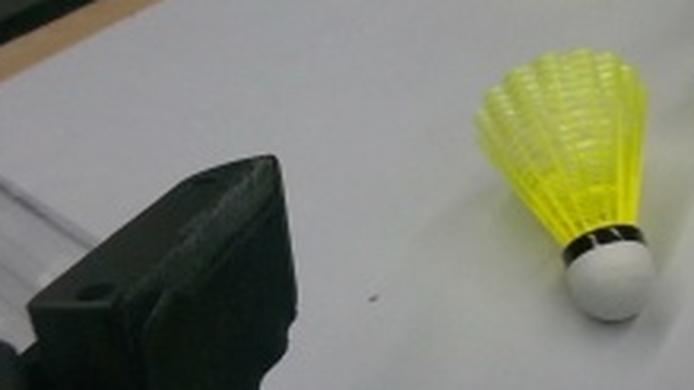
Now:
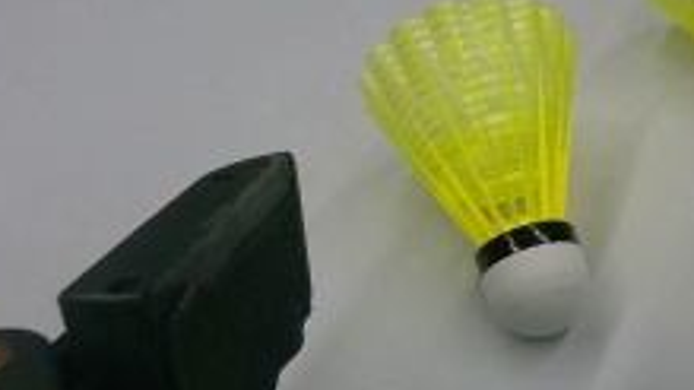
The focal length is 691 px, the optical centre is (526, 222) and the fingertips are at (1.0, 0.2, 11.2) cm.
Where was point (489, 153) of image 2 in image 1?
[578, 170]
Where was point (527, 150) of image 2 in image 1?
[608, 170]
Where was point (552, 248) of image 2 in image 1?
[626, 245]
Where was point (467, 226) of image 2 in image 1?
[556, 230]
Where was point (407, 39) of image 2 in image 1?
[516, 82]
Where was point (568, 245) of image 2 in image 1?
[639, 245]
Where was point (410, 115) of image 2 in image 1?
[515, 141]
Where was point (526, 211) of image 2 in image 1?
[605, 216]
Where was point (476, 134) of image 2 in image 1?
[569, 156]
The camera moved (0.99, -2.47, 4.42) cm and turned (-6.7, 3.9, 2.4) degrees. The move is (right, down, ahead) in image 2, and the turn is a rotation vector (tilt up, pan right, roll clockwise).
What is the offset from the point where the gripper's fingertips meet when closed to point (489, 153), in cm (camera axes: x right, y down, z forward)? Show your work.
Match in image 1: (578, 170)
Lens distortion: small
Without the rotation = (578, 170) rotated by (6.7, -3.9, -2.4) degrees = (527, 87)
Parallax in y = 87 − 153 = -66 px
Pixels from centre = 87 − 222 = -135 px
Depth = (focal length × move down − pixels from centre × move ahead) / parallax = (691 × (-2.47) − (-135) × 4.42) / (-66) = (-1706.77 − (-596.7)) / (-66) = -1110.07 / (-66) = 16.8 cm
Right of the camera = (x − centre x) × depth / focal length = (489 − 526) × 16.8 / 691 = -0.9 cm
Down from the camera = (y − centre y) × depth / focal length = (153 − 222) × 16.8 / 691 = -1.7 cm
Offset = (right, down, depth) − fingertips = (-0.9, -1.7, 16.8) − (1.0, 0.2, 11.2) = (-1.9, -1.9, 5.6) cm
Is that point where the fingertips would close? no
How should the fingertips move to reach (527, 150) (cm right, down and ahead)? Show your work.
Match in image 1: (608, 170)
Lens distortion: small
Without the rotation = (608, 170) rotated by (6.7, -3.9, -2.4) degrees = (558, 86)
Parallax in y = 86 − 150 = -64 px
Pixels from centre = 86 − 222 = -136 px
Depth = (focal length × move down − pixels from centre × move ahead) / parallax = (691 × (-2.47) − (-136) × 4.42) / (-64) = (-1706.77 − (-601.12)) / (-64) = -1105.65 / (-64) = 17.3 cm
Right of the camera = (x − centre x) × depth / focal length = (527 − 526) × 17.3 / 691 = 0.0 cm
Down from the camera = (y − centre y) × depth / focal length = (150 − 222) × 17.3 / 691 = -1.8 cm
Offset = (right, down, depth) − fingertips = (0.0, -1.8, 17.3) − (1.0, 0.2, 11.2) = (-1.0, -2.0, 6.1) cm
Is that point where the fingertips would close? no
